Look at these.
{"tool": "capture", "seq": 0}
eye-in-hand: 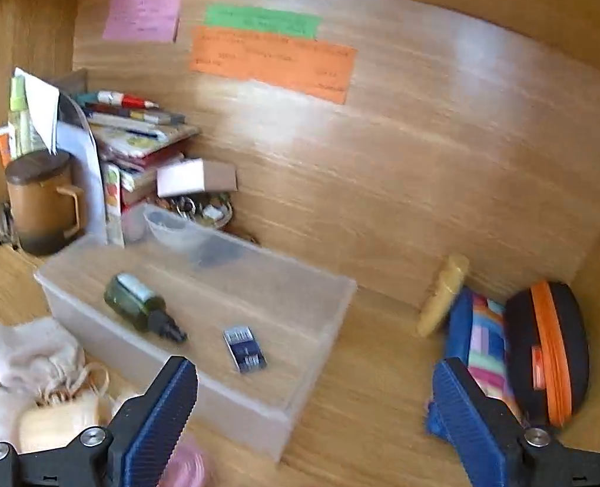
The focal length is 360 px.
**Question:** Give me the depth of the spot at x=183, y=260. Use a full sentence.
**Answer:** Along the camera's viewing axis, the spot at x=183, y=260 is 405 mm out.

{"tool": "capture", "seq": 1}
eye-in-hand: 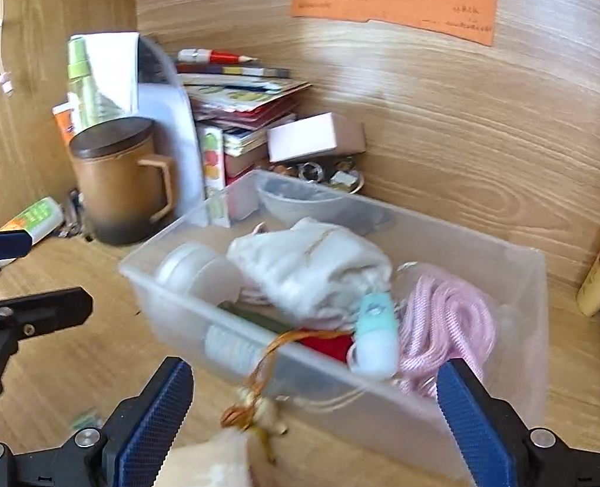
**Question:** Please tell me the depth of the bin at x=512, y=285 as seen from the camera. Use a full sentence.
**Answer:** The depth of the bin at x=512, y=285 is 250 mm.

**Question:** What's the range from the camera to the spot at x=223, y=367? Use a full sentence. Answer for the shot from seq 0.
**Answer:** The camera sees the spot at x=223, y=367 at a depth of 315 mm.

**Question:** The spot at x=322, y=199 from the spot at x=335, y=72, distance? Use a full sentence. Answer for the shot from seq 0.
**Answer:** The spot at x=322, y=199 and the spot at x=335, y=72 are 148 mm apart.

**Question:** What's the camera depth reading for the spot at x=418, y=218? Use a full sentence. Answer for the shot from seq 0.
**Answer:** The spot at x=418, y=218 is at a depth of 390 mm.

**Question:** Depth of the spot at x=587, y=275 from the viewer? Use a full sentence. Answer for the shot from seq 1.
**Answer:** Looking through the camera, the spot at x=587, y=275 is about 285 mm away.

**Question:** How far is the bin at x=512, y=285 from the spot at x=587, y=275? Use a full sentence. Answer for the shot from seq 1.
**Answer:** Going straight from the bin at x=512, y=285 to the spot at x=587, y=275 covers 132 mm.

